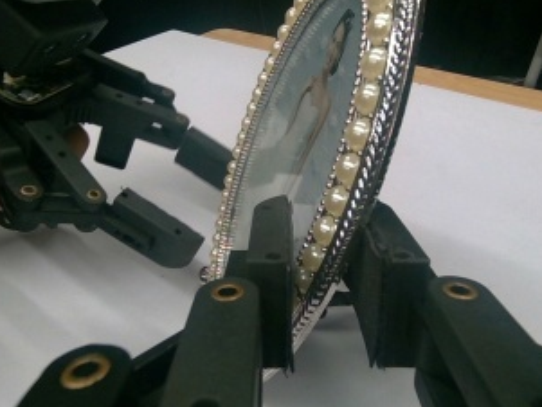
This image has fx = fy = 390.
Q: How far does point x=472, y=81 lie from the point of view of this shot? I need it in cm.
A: 43.8
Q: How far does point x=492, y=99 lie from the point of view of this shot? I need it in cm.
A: 40.4
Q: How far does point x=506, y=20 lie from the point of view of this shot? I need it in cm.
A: 144.2
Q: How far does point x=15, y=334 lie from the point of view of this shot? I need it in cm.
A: 20.8
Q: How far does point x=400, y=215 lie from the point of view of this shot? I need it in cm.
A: 25.9
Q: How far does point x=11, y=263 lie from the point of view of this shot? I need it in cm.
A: 24.8
